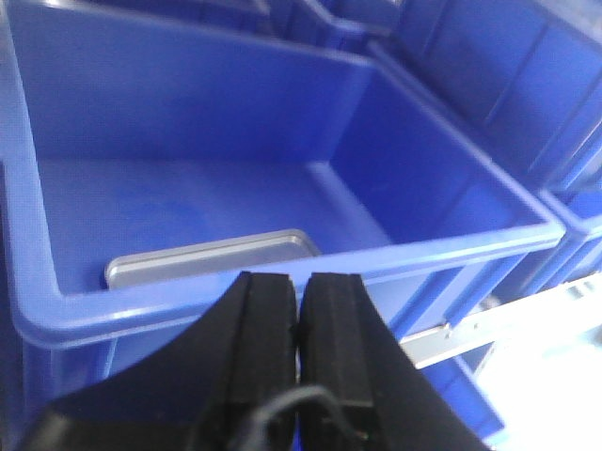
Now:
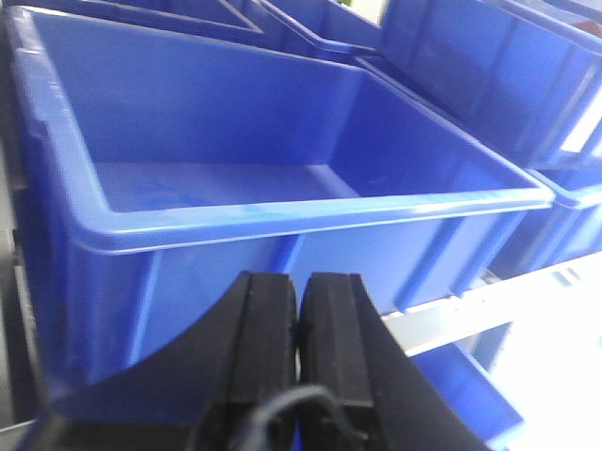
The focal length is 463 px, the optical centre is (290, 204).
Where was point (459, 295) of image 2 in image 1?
[453, 322]
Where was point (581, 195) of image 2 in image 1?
[594, 226]
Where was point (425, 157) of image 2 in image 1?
[433, 171]
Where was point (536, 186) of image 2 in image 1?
[546, 221]
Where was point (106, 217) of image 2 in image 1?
[54, 304]
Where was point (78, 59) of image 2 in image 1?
[57, 51]
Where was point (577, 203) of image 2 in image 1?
[588, 234]
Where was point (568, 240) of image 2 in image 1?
[574, 262]
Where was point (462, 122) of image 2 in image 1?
[476, 129]
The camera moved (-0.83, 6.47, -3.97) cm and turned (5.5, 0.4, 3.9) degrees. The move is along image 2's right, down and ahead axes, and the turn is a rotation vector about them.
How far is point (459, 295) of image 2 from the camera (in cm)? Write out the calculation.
In image 1: (453, 322)
Lens distortion: small
Without the rotation = (453, 322) rotated by (-5.5, -0.4, -3.9) degrees = (463, 359)
Disparity in y = 359 - 295 = 64 px
Pixels from centre = 359 - 204 = 155 px
Depth = (focal length · move down - pixels from centre · move ahead) / disparity = (463 · 6.47 - 155 · (-3.97)) / 64 = (2995.61 - (-615.35)) / 64 = 3610.96 / 64 = 56.4 cm
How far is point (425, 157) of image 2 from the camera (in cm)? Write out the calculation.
In image 1: (433, 171)
Lens distortion: small
Without the rotation = (433, 171) rotated by (-5.5, -0.4, -3.9) degrees = (428, 206)
Disparity in y = 206 - 157 = 49 px
Pixels from centre = 206 - 204 = 2 px
Depth = (focal length · move down - pixels from centre · move ahead) / disparity = (463 · 6.47 - 2 · (-3.97)) / 49 = (2995.61 - (-7.94)) / 49 = 3003.55 / 49 = 61.3 cm
